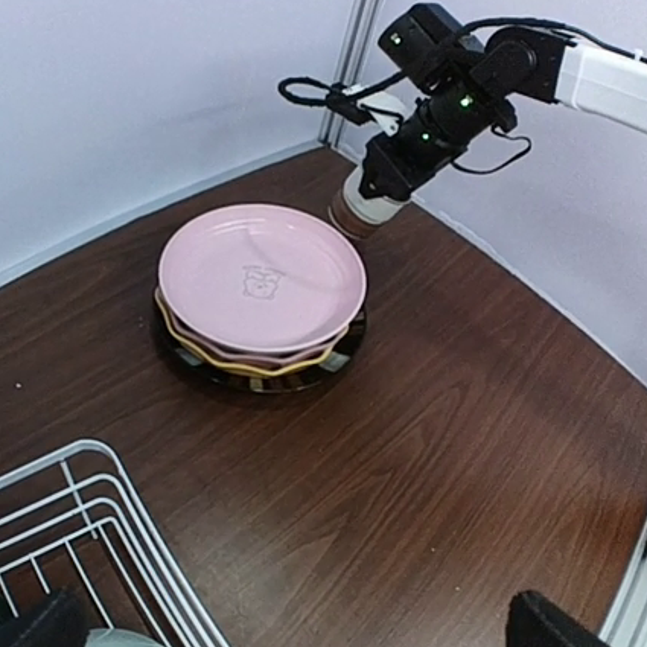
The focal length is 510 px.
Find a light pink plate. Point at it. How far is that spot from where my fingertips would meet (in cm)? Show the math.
Where the fingertips would meet: at (295, 626), depth ≈ 9.3 cm
Light pink plate: at (262, 277), depth ≈ 50.8 cm
Ahead = object depth - fingertip depth = 50.8 - 9.3 = 41.5 cm
Right of the fingertips ≈ -2.9 cm
Down from the fingertips ≈ -13.6 cm
Total distance = √(ahead² + right² + down²) = √(41.5² + (-2.9)² + (-13.6)²) = 43.8 cm
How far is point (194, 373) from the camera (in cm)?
49.0
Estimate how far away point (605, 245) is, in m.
0.620
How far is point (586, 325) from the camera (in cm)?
70.4
